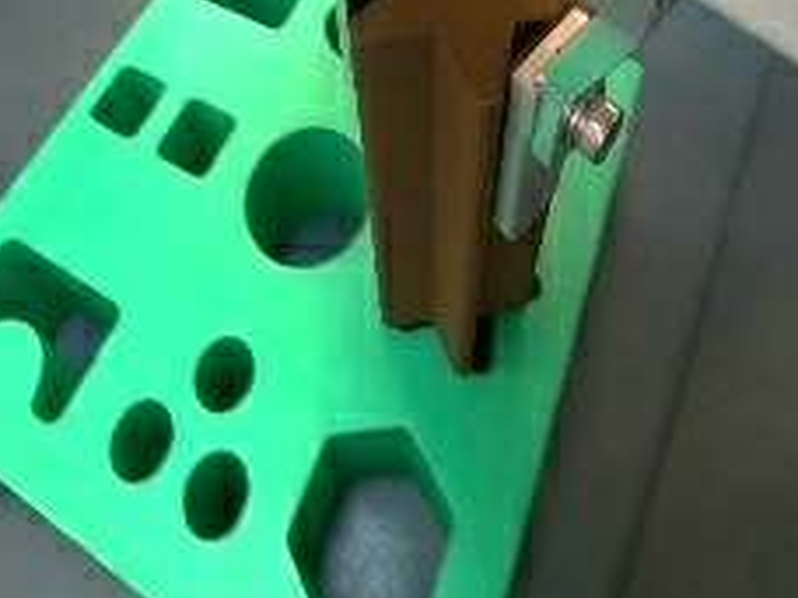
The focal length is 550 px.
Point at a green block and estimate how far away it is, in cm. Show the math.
Pixel: (173, 368)
Edges: (46, 143), (533, 485)
Span in the image = √((533 - 46)² + (485 - 143)²) = 595 px
True span ≈ 22.9 cm
Distance from the camera = focal length × true span / span in the image = 550 × 22.9 / 595 = 21.2 cm
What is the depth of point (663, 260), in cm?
26.8
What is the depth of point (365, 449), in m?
0.201
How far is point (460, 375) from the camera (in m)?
0.188
